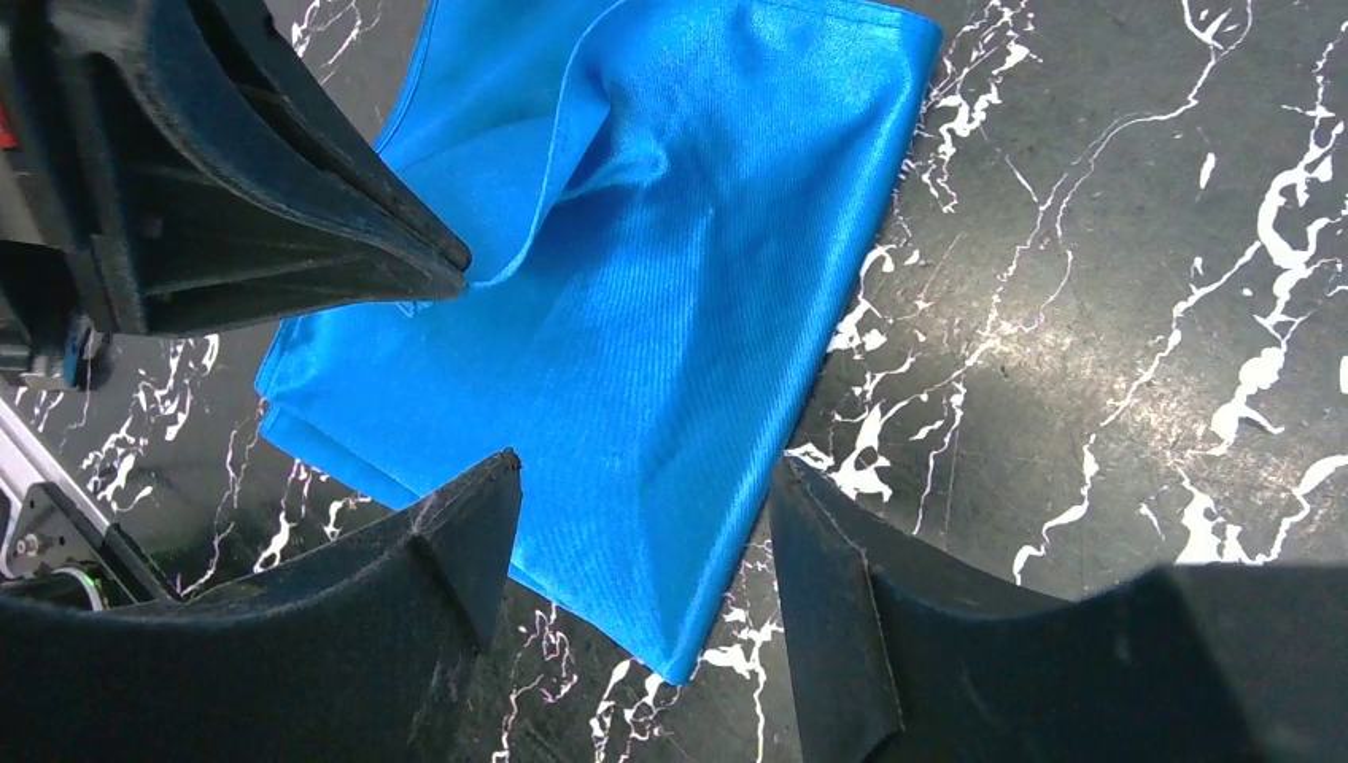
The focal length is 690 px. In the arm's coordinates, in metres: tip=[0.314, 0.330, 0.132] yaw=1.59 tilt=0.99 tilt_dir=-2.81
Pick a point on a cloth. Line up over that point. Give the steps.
Cloth: at (647, 147)
Where the gripper would land: (779, 448)
Error right in the image ≈ -0.047 m
Error up in the image ≈ 0.115 m
Image right, in the arm's axes = (cos(yaw), sin(yaw)) = (cos(1.59), sin(1.59)) = (-0.019, 1.000)
Image up, in the arm's axes = (-sin(yaw), cos(yaw)) = (-1.000, -0.019)
Move = error right * image right + error up * image up = -0.047 * (-0.019, 1.000) + 0.115 * (-1.000, -0.019) = (-0.114, -0.049) m
Goal = tip + move = (0.314, 0.330) + (-0.114, -0.049) = (0.200, 0.281) m
Distance to move = sqrt((-0.114)^2 + (-0.049)^2) = 0.124 m
Lined up before moving (within 0.02 m)? 0.124 >= 0.02, so no
